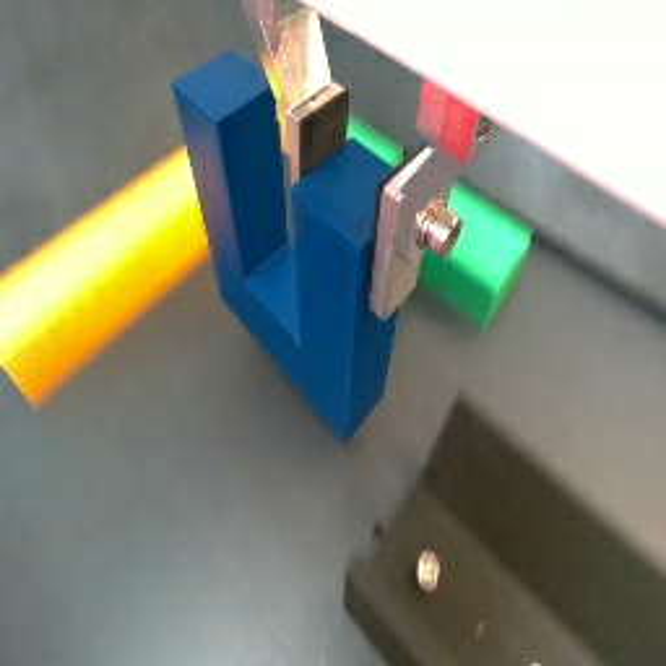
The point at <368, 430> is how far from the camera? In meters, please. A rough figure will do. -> 0.23 meters
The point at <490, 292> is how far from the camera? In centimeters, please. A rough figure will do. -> 24 centimeters
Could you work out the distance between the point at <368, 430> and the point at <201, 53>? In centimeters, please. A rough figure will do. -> 29 centimeters
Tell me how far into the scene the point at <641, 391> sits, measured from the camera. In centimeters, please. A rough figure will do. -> 23 centimeters
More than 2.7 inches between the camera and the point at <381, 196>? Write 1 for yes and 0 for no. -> 1
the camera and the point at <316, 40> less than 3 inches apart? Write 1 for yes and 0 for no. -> 0
